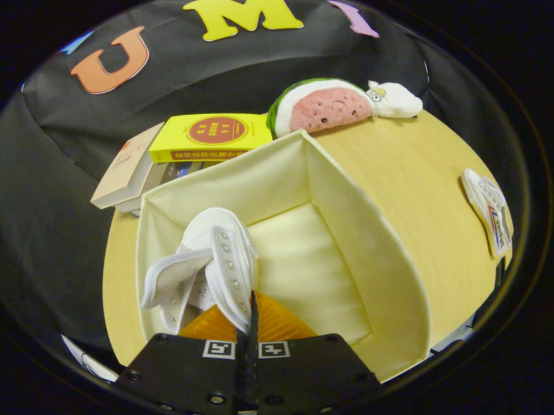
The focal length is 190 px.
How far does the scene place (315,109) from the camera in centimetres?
33.8

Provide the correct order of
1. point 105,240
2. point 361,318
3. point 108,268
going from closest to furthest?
point 361,318, point 108,268, point 105,240

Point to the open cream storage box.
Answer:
(369,253)

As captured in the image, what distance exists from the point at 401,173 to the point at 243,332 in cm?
39.4

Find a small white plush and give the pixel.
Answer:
(394,99)

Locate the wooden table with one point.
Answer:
[415, 173]

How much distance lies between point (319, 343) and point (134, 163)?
42.0cm

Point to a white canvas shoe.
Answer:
[216, 262]

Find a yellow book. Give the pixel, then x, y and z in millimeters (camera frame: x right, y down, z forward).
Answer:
(210,137), at (-129, -164, 335)

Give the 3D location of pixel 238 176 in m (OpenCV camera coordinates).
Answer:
(-0.039, -0.036, 0.182)

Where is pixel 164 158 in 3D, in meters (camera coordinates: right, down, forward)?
(-0.224, -0.117, 0.314)

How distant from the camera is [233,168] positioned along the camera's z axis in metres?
0.171

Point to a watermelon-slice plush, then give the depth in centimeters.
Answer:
(320,106), 33.6 centimeters

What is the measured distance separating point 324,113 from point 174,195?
1.163 ft

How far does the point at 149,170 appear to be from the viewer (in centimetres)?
30.5

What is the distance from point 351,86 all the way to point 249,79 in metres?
0.342

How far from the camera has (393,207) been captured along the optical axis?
27.2cm

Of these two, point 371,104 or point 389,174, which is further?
point 371,104

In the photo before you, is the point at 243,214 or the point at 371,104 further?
the point at 371,104

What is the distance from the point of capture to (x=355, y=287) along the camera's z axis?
20.5cm

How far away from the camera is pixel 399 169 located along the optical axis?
31.9 centimetres

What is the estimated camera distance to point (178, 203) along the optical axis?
185 mm

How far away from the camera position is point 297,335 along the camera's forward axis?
0.248 feet
